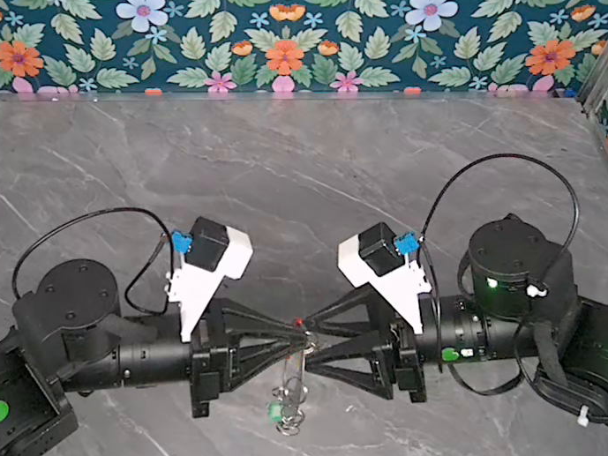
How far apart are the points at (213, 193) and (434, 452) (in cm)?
51.2
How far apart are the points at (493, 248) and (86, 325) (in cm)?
30.7
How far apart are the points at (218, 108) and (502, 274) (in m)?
0.798
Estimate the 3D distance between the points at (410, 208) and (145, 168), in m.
0.458
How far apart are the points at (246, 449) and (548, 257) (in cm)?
52.5
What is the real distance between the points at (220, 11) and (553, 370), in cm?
81.2
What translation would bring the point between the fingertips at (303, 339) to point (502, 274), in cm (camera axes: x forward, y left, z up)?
-8.0, -14.0, 7.0
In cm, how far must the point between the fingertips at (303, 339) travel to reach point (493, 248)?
17.6
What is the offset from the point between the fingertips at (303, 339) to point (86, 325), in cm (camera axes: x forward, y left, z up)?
-10.6, 15.9, 3.9
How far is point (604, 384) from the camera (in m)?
0.470
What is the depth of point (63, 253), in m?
1.020
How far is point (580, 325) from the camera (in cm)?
51.6
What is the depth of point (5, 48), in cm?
118.4
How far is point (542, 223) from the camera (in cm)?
107.3
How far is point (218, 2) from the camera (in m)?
1.113
